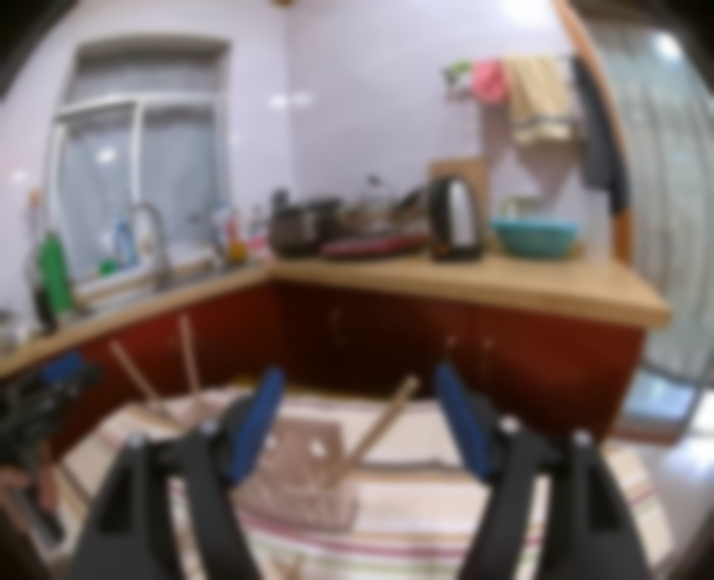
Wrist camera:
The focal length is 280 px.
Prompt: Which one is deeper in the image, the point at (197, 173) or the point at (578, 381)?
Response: The farther one is the point at (197, 173).

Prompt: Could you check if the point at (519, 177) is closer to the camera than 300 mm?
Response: No.

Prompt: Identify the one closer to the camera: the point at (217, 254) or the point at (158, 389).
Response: the point at (158, 389)

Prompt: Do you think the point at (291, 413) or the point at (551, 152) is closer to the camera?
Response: The point at (291, 413) is in front.

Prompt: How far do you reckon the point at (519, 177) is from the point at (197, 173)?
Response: Looks like 1642 mm.

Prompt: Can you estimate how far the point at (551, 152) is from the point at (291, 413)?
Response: Just about 1115 mm.

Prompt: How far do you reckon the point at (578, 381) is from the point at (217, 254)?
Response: Around 1434 mm.

